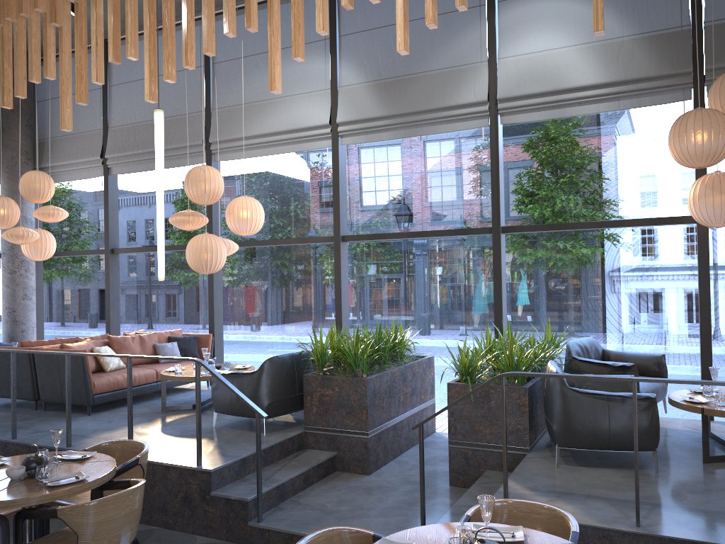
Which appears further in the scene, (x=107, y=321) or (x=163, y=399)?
(x=107, y=321)

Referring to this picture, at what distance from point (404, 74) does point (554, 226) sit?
2603mm

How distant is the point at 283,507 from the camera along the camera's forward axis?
16.5 ft

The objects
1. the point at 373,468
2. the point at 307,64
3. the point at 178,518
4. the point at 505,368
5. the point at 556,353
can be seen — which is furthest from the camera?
the point at 307,64

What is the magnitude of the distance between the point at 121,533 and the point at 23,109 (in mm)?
8835

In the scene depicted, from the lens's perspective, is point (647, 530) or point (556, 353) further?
point (556, 353)

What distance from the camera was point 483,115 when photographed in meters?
7.23

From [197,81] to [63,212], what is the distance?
8.86ft

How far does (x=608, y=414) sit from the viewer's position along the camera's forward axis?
15.1 ft

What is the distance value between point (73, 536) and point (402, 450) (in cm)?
344

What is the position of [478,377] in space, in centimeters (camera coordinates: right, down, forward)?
(105, 96, 572)

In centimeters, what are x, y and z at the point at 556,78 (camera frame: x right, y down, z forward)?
(211, -211, 684)

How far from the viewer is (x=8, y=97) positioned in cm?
676

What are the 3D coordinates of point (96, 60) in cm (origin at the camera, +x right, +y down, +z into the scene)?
(-259, -205, 611)

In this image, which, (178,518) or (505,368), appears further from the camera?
(505,368)

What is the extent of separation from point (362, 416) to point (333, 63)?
15.2 ft

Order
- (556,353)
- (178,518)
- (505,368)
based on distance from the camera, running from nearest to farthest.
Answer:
(178,518)
(505,368)
(556,353)

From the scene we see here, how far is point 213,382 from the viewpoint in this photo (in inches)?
248

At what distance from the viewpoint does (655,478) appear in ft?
14.6

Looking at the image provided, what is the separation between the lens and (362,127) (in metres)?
7.88

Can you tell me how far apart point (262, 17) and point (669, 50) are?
5.18 m

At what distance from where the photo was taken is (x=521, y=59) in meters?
7.04

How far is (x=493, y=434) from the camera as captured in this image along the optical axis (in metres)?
5.31
